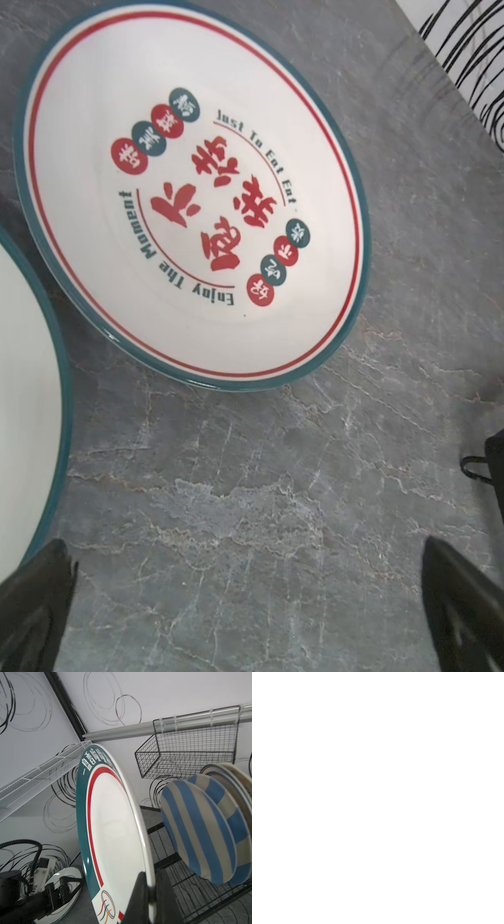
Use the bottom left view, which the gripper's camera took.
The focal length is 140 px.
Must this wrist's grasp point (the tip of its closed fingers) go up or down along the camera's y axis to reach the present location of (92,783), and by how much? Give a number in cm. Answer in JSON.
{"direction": "up", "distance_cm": 6.8}

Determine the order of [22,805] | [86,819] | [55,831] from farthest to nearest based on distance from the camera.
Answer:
[55,831], [22,805], [86,819]

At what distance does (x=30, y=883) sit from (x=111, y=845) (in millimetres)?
377

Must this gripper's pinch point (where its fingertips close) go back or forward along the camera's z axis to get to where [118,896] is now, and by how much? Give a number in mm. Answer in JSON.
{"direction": "forward", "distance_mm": 77}

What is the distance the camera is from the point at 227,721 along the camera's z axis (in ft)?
1.133

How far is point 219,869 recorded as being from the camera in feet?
0.705

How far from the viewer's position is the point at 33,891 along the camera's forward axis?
0.443 meters

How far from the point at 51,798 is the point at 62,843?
0.217m

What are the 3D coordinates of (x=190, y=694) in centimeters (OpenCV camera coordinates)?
(19.2, -28.8, 39.2)

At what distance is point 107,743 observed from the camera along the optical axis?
2.463 ft

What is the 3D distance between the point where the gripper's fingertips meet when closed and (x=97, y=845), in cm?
13.4

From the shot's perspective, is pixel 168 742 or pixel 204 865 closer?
pixel 204 865

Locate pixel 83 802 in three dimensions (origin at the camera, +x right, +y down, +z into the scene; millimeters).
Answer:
(-62, 5, 230)

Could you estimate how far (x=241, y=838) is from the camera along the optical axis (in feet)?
0.559

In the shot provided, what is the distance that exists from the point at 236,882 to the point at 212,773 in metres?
0.172

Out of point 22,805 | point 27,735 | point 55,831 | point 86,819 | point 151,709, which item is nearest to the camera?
point 86,819

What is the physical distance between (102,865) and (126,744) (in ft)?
1.874

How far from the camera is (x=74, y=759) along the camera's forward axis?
691 mm

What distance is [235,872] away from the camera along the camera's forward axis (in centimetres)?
18.8

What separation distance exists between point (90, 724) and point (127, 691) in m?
0.283

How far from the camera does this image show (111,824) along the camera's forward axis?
18.4cm

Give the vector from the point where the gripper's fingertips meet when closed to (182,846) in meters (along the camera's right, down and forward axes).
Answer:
(0.108, 0.049, 0.203)

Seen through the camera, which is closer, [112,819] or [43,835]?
[112,819]

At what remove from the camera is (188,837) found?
269mm

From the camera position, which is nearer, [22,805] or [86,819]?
[86,819]

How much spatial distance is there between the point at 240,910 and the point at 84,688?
90.5 centimetres

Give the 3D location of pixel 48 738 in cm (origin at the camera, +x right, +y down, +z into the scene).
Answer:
(-31.9, -23.8, 67.6)
